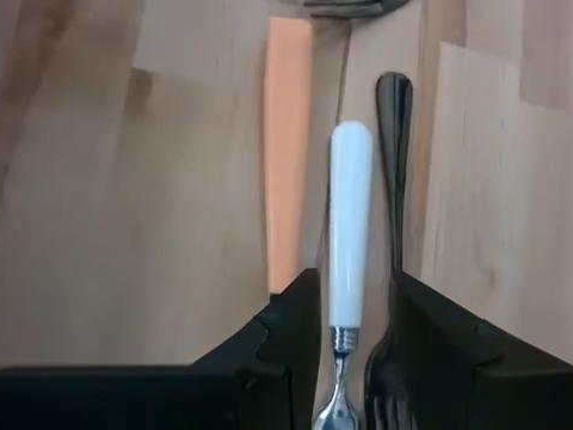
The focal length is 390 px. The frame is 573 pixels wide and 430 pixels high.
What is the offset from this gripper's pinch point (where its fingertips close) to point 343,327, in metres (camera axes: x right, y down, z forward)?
(0.003, 0.025, 0.045)

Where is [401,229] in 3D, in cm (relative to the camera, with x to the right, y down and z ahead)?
(5.0, 0.6, 16.3)

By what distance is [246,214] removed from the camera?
0.158 m

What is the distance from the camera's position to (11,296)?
145 mm

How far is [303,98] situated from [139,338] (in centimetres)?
11.4

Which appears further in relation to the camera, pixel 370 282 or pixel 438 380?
pixel 370 282

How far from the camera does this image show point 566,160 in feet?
0.579

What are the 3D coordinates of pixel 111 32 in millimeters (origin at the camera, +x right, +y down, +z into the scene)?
(-70, -73, 161)

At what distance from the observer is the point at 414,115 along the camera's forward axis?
0.561ft

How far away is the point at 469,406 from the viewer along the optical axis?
58 mm

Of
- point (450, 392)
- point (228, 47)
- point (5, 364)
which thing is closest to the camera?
point (450, 392)

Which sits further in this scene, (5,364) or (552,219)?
(552,219)

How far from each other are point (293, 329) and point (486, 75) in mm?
168

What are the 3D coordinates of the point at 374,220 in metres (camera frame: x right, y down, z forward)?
(0.038, 0.002, 0.163)

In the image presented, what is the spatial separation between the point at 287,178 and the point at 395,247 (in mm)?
54

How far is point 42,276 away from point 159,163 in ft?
0.191

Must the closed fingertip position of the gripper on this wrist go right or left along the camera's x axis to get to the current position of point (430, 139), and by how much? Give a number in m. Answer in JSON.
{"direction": "right", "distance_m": 0.045}

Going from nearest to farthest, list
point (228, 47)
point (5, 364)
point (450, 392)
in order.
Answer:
1. point (450, 392)
2. point (5, 364)
3. point (228, 47)

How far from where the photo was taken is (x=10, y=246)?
0.483 ft

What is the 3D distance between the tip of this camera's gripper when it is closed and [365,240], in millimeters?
54

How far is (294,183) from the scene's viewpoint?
0.520ft

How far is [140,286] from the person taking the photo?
0.493 ft

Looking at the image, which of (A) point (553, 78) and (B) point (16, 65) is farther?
(A) point (553, 78)

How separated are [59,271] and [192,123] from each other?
0.244ft

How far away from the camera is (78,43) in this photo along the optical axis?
0.159 meters

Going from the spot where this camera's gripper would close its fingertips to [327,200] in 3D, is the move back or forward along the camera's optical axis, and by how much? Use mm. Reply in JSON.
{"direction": "forward", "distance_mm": 54}

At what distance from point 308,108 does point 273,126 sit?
0.058 feet
